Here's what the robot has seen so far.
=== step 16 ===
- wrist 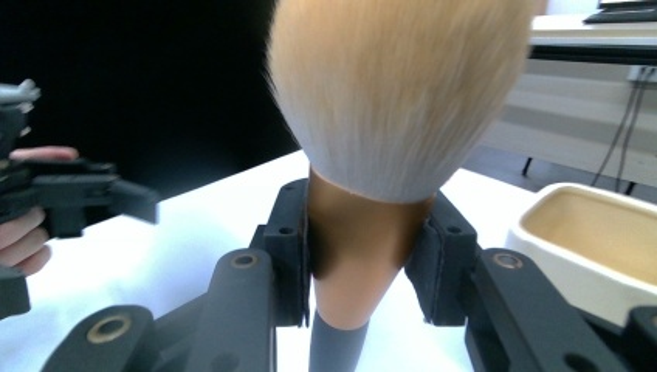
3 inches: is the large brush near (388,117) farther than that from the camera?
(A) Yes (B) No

B

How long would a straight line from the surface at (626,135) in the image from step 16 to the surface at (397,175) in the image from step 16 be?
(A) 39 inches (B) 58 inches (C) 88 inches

B

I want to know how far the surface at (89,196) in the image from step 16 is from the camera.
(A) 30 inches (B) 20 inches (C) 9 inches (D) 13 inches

C

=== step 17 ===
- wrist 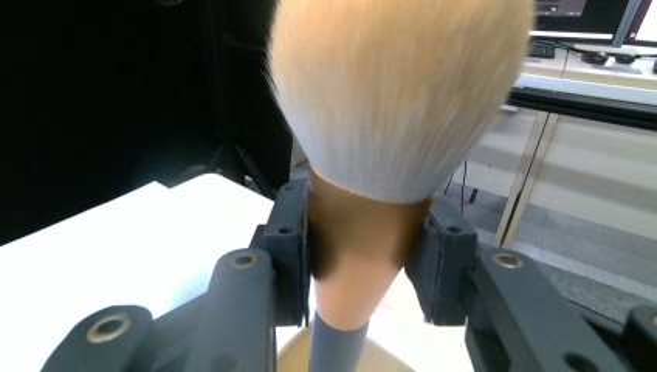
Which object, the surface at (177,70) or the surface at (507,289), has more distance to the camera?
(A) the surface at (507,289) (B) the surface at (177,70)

B

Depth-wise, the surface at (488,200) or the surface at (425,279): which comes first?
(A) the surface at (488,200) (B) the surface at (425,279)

B

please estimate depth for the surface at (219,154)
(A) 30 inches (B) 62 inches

B

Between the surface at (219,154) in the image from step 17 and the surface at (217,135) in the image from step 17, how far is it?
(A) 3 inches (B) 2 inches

A

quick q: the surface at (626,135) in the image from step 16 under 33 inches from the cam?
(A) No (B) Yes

A

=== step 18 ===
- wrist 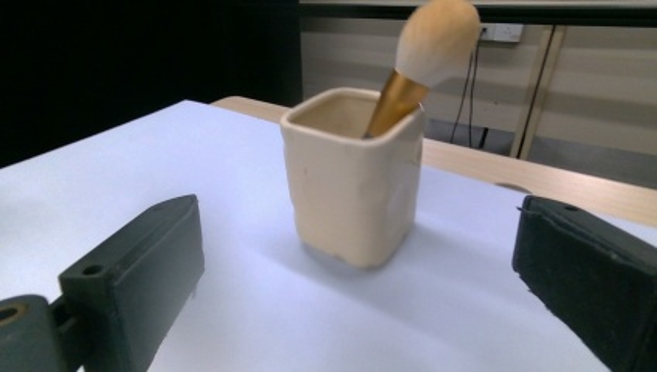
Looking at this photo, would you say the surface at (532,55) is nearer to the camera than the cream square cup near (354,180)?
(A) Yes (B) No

B

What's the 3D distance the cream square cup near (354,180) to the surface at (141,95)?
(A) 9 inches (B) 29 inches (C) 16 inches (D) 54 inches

D

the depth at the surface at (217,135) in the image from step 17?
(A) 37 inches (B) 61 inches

B

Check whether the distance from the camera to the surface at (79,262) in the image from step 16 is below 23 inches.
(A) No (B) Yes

B

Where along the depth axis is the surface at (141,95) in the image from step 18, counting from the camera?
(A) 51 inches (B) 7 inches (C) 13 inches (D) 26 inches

A

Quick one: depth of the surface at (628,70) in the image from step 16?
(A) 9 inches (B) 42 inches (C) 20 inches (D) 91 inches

B

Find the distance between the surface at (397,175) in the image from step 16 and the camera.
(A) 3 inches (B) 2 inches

A

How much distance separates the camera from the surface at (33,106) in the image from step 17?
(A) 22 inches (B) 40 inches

B

